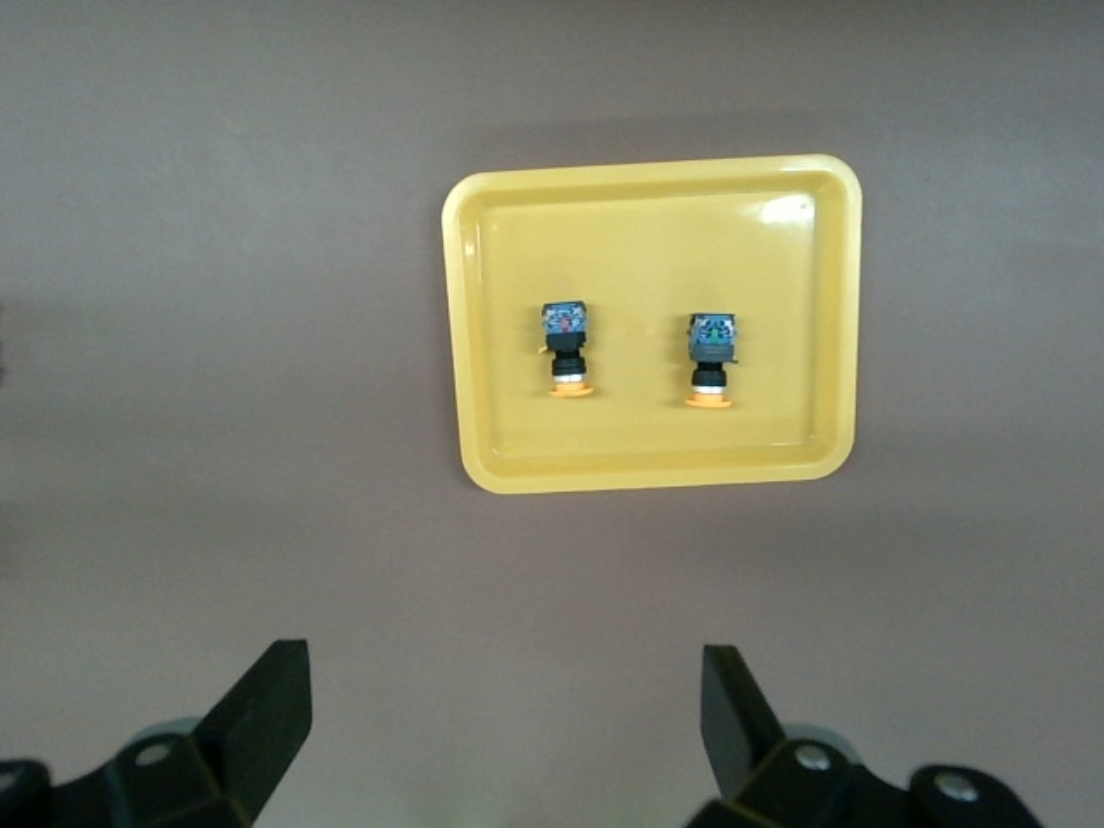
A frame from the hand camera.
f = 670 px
width across the yellow tray at pixel (502, 451): 33.6 cm
distance from camera to the yellow tray at pixel (502, 451): 59.8 cm
